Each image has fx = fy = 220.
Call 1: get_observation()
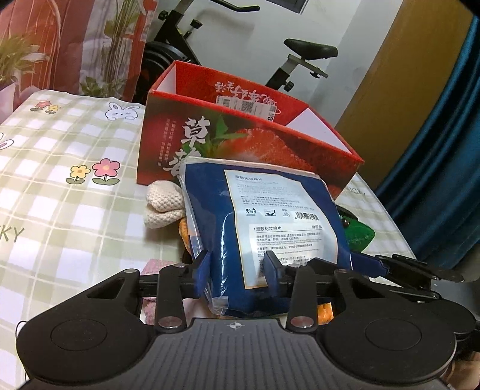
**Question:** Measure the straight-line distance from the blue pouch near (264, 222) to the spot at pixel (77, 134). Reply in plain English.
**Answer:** About 353 millimeters, straight-line.

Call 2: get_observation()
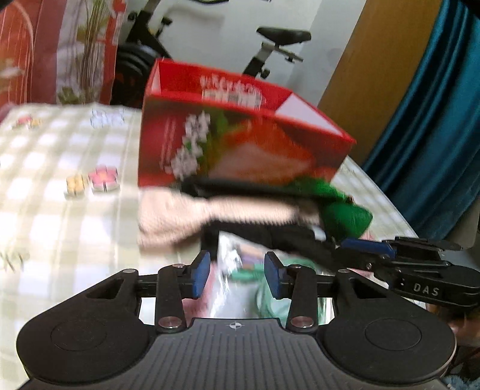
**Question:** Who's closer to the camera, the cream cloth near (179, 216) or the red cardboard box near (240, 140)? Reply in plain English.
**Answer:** That would be the cream cloth.

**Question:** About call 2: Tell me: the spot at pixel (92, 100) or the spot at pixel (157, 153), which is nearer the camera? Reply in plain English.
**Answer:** Going with the spot at pixel (157, 153).

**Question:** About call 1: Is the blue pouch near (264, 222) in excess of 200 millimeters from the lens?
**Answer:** No.

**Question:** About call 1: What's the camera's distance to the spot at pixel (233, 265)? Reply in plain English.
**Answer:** Its depth is about 131 millimeters.

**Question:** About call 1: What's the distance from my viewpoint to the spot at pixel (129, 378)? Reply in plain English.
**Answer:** The spot at pixel (129, 378) sits about 35 millimeters away.

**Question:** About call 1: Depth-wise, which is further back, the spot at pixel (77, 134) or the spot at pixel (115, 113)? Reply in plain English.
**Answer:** I'd go with the spot at pixel (115, 113).

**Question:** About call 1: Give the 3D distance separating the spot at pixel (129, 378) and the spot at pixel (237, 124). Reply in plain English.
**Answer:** Straight line: 241 millimeters.

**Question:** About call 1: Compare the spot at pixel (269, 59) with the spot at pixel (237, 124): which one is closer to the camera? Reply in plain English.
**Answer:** Pretty sure it's the spot at pixel (237, 124).

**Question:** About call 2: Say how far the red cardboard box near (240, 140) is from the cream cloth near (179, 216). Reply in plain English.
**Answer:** Around 118 millimeters, point to point.

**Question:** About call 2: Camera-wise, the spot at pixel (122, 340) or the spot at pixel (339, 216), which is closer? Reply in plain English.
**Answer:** The nearer one is the spot at pixel (122, 340).

